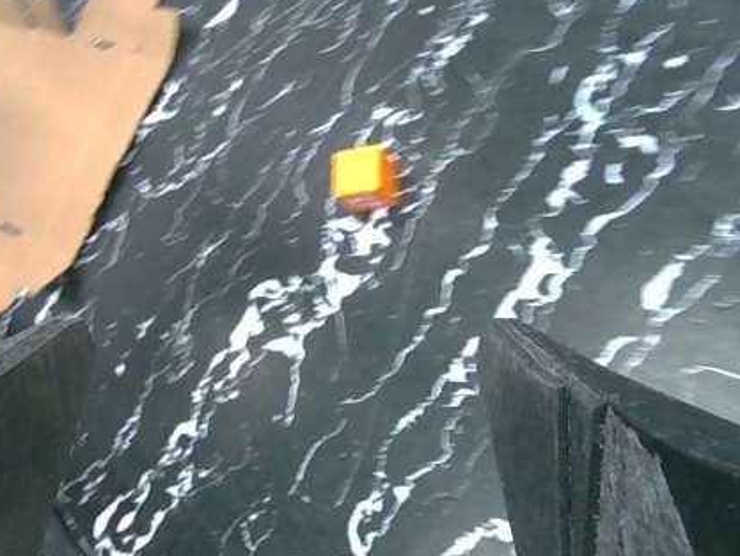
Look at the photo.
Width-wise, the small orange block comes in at 3.9 centimeters.
